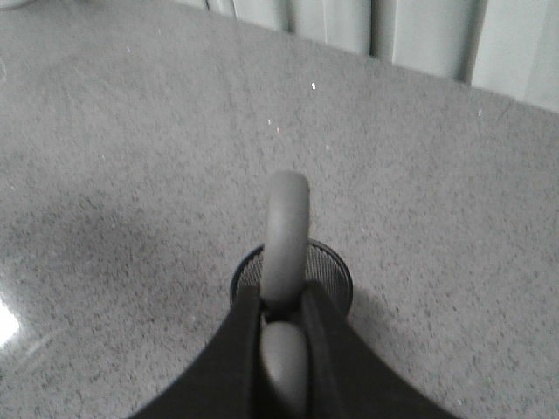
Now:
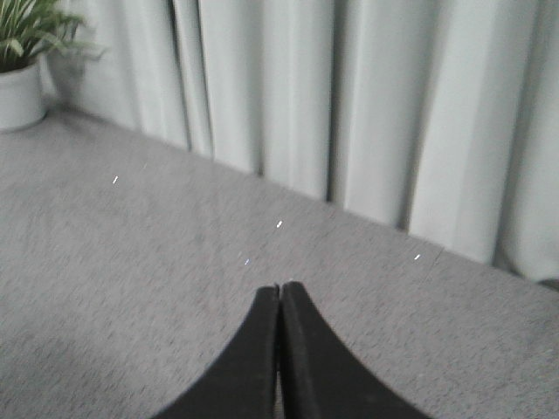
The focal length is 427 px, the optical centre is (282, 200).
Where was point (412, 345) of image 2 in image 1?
[471, 209]
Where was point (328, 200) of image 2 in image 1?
[371, 54]
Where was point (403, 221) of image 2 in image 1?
[464, 71]
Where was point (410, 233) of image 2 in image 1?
[473, 84]
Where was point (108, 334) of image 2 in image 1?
[136, 210]
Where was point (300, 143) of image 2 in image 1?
out of view
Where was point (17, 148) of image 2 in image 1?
[24, 24]
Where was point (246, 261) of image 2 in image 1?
[278, 129]
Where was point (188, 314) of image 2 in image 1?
[217, 187]
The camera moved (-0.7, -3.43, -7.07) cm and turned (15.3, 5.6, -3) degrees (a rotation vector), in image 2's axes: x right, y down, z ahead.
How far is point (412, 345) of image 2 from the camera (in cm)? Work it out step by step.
Same point in image 1: (471, 209)
Lens distortion: small
Without the rotation = (471, 209) rotated by (-15.3, -5.6, 3) degrees = (426, 333)
Disparity in x = 426 - 412 = 14 px
Pixels from centre = 426 - 282 = 144 px
Depth = (focal length · move right - pixels from centre · move ahead) / disparity = (427 · (-0.7) - 144 · (-7.07)) / 14 = (-298.9 - (-1018.08)) / 14 = 719.18 / 14 = 51.4 cm
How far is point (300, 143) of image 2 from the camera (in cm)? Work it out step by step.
Same point in image 1: out of view, so can't triangulate
Depth by eye ≈ 73.6 cm
